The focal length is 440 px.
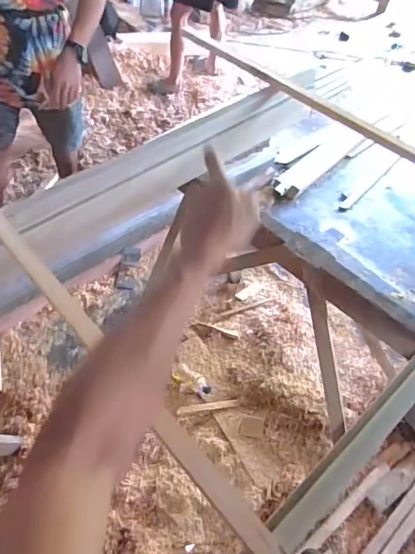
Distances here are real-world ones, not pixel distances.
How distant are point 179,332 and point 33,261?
1.738ft

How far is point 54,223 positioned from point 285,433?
1.29 m

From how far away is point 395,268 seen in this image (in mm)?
2439

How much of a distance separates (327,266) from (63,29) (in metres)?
1.21

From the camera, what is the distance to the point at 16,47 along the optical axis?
4.903ft

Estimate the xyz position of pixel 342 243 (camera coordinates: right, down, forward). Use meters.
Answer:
(0.725, -0.169, 2.417)

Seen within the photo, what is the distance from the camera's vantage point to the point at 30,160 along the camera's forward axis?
252.3 centimetres

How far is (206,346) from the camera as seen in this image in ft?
5.87

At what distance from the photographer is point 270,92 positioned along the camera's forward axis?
142.7 cm

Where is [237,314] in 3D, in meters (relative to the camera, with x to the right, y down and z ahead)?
(0.133, 0.174, 1.956)

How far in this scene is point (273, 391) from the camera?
5.183 ft

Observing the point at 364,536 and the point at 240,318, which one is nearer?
the point at 364,536

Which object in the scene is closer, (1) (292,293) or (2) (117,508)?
(2) (117,508)

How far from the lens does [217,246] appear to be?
1.482 feet

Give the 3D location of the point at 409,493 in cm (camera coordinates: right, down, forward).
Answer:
(69.7, 75.0, 149.2)

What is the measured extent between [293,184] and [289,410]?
1587mm

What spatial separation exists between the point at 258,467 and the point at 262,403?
222 millimetres

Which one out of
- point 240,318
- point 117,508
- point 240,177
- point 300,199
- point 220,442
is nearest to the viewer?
point 117,508

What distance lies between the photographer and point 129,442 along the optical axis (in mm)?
361

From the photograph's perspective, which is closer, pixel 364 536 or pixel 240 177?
pixel 364 536

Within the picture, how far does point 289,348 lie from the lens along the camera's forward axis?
1.76 m

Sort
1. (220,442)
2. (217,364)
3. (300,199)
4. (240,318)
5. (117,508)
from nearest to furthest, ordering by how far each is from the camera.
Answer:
(117,508), (220,442), (217,364), (240,318), (300,199)

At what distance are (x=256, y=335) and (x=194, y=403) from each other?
0.40 meters
